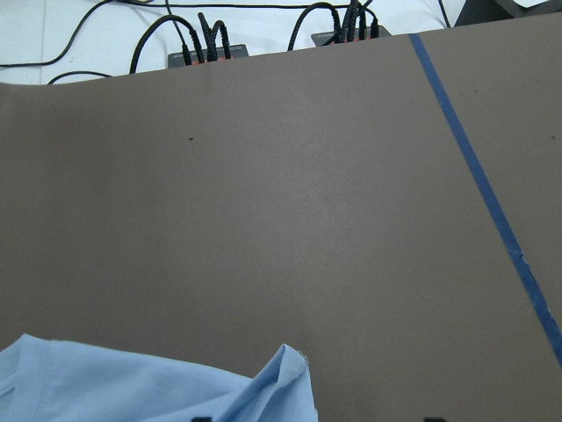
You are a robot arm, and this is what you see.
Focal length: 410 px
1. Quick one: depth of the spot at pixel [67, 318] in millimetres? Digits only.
264
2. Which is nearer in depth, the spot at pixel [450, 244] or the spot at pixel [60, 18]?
spot at pixel [450, 244]
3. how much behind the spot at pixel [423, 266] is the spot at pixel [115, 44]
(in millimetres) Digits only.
236
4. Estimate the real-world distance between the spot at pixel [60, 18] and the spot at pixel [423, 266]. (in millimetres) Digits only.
554
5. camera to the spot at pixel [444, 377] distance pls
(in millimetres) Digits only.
252
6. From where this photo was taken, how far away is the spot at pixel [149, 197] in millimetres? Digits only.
304
